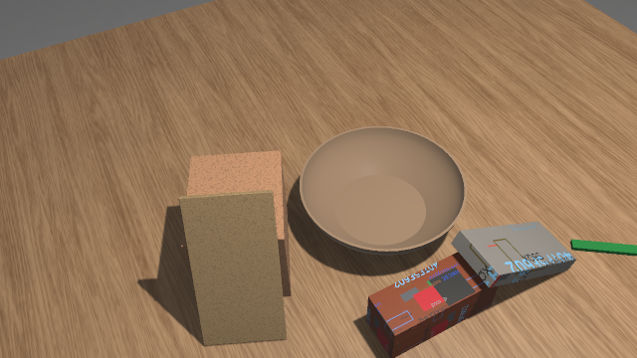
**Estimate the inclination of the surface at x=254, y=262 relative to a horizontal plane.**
66°

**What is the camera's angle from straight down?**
42°

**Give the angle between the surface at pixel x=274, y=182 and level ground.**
0°

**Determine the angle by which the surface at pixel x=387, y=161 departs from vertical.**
49°

